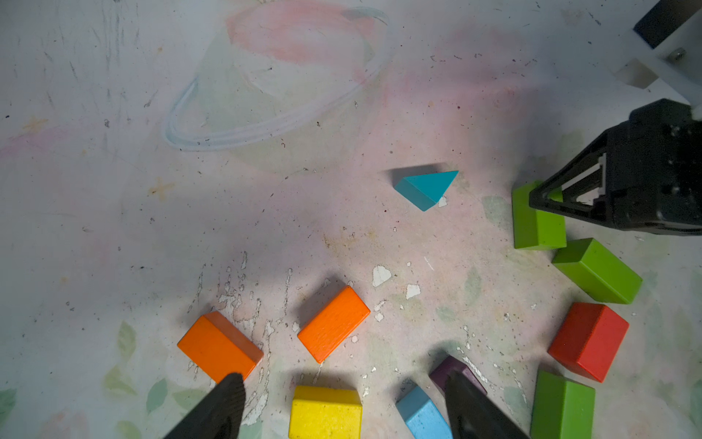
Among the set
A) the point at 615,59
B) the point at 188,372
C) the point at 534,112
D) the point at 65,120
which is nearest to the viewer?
the point at 188,372

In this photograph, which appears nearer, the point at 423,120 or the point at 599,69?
the point at 423,120

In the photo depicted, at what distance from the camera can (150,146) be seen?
244 mm

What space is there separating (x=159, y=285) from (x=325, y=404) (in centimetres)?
17.9

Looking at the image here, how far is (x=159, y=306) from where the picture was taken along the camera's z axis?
0.736 ft

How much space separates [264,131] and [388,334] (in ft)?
0.75

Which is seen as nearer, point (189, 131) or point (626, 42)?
point (189, 131)

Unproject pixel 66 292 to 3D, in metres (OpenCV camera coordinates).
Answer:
(-0.250, 0.052, 0.220)

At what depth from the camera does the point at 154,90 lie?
25.2cm

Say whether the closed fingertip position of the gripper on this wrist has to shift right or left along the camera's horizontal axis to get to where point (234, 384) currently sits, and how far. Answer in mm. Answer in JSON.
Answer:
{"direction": "left", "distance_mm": 38}

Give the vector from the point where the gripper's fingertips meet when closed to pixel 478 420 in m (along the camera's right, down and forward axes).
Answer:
(0.037, -0.001, -0.027)

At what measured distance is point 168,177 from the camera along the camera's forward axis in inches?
9.47

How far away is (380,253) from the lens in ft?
0.81

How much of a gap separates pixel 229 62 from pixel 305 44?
0.09 metres

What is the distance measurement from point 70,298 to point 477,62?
1.547ft

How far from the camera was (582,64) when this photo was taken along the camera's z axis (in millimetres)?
298

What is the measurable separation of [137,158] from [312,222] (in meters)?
0.18

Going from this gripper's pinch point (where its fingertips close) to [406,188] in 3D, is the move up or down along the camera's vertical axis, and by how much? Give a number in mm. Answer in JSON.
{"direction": "up", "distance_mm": 89}

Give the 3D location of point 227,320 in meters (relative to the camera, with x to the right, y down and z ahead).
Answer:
(-0.108, 0.077, 0.226)

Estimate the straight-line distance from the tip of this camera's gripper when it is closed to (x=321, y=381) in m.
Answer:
0.15

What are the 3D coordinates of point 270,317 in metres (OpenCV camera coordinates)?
(-0.070, 0.076, 0.230)

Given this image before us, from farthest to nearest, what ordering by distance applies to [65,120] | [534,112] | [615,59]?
[615,59], [534,112], [65,120]

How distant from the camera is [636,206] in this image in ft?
0.49

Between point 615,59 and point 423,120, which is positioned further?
point 615,59

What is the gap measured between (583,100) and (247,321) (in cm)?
44.0

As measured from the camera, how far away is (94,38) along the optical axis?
25.4 cm

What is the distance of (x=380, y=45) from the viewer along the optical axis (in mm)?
279
